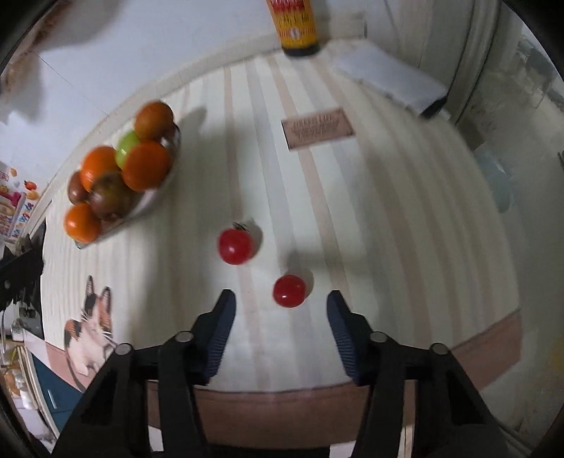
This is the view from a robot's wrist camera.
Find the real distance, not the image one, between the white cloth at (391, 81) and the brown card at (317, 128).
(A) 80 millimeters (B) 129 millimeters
(B) 129 millimeters

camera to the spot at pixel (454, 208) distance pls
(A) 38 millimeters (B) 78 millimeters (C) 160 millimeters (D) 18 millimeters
(C) 160 millimeters

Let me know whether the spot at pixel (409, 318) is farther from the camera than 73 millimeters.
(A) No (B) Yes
(B) Yes

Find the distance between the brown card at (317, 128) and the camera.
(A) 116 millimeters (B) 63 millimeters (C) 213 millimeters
(C) 213 millimeters

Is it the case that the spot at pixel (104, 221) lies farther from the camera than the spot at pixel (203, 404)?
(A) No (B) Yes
(B) Yes

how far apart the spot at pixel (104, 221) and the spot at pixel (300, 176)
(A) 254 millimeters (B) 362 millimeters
(A) 254 millimeters

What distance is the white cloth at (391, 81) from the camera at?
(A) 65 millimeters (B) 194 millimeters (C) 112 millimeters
(B) 194 millimeters

